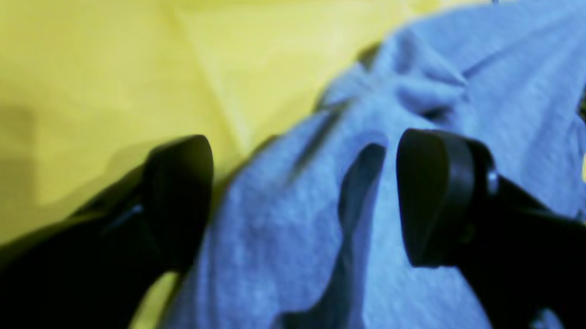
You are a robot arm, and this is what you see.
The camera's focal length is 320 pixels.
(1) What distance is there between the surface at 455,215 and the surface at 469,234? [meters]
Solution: roughly 0.007 m
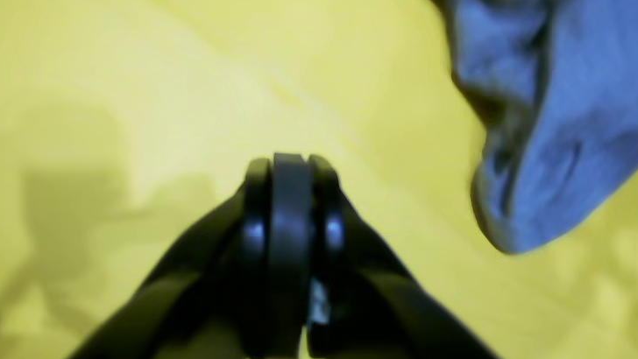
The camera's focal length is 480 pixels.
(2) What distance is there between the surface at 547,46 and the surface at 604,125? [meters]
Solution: roughly 0.046 m
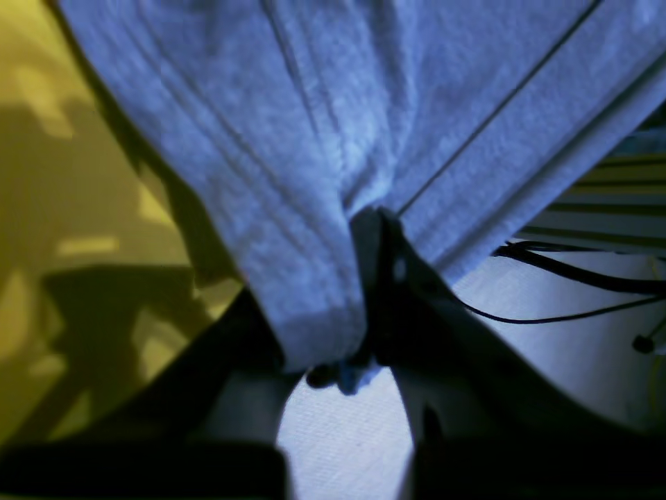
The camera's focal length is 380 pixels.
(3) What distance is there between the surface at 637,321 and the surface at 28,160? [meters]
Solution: roughly 2.237 m
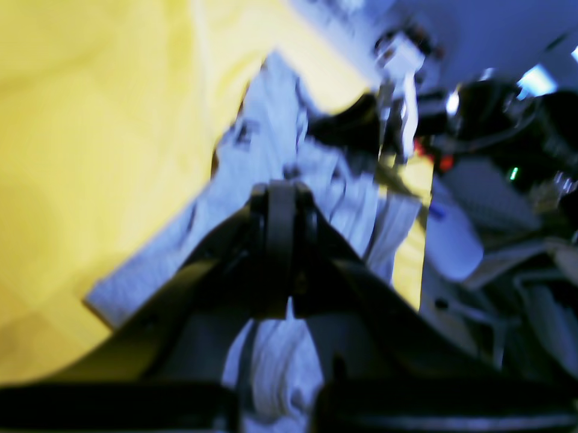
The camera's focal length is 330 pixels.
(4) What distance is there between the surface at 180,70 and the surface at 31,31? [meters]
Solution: roughly 0.115 m
